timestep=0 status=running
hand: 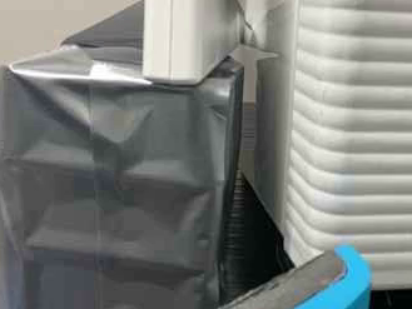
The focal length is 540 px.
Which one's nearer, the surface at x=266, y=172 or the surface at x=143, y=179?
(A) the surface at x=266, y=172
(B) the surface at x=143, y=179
B

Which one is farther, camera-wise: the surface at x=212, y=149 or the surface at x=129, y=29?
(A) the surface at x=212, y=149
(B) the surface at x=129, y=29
B

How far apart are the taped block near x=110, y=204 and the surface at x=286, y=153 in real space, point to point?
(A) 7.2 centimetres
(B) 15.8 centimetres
A

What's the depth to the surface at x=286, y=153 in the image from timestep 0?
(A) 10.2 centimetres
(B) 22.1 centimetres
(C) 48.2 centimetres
B

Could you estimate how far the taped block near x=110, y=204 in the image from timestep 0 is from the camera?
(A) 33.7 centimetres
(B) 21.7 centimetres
B

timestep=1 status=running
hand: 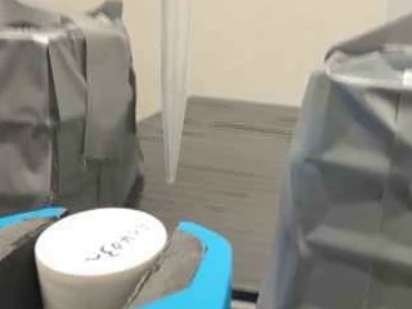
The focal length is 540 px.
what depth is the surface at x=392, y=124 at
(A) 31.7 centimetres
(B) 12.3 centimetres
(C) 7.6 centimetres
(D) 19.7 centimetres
D

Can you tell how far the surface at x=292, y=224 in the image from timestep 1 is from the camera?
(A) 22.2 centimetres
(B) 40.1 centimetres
A

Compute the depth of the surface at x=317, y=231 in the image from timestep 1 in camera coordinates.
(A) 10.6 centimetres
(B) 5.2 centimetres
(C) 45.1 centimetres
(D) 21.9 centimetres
D

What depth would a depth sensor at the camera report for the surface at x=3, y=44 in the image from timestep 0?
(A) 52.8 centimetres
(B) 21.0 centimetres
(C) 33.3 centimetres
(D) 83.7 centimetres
D

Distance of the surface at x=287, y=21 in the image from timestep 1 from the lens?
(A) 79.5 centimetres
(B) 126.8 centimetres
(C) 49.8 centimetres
A

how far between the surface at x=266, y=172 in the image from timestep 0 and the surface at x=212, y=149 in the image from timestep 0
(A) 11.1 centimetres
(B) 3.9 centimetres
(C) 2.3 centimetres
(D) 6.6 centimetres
D

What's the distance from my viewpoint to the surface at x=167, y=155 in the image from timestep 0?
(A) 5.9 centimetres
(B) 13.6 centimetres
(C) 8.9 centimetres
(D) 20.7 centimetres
D

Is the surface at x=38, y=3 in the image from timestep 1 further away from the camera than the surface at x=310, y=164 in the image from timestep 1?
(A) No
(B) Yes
B

